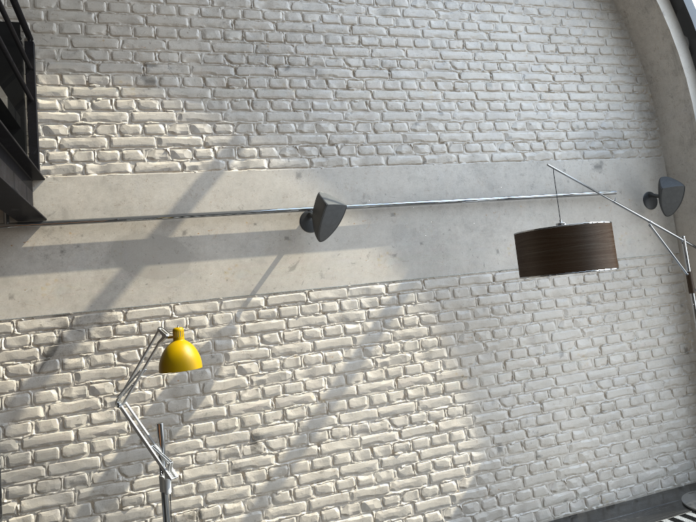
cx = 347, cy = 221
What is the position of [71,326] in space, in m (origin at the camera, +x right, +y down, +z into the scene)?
(-1.54, 0.58, 3.35)

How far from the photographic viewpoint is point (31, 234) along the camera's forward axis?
132 inches

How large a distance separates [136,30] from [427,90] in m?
1.97

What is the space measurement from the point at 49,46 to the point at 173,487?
2.64 metres

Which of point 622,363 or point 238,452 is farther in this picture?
point 622,363

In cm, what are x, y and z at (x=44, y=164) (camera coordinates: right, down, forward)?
(-172, -33, 342)

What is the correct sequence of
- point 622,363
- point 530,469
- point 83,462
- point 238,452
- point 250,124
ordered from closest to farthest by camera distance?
point 83,462, point 238,452, point 250,124, point 530,469, point 622,363

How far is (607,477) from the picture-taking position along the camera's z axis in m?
4.29

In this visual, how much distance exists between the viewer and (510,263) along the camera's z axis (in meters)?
4.29

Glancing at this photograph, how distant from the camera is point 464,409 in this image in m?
4.03

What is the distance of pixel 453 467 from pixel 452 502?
0.22 meters

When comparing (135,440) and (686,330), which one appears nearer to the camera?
(135,440)

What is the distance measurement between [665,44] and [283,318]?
363 centimetres

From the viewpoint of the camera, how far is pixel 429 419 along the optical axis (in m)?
3.93

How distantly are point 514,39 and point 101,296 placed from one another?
342cm

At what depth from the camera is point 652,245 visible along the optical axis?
4.72 meters

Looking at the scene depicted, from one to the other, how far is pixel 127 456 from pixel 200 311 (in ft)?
2.87

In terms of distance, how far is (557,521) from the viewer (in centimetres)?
409

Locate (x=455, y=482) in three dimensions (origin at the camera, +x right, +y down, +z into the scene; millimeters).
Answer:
(700, 1703, 3934)

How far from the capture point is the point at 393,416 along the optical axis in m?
3.87

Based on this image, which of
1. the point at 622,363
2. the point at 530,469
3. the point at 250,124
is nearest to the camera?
the point at 250,124

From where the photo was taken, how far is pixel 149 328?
347cm

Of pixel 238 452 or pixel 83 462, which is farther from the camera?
pixel 238 452
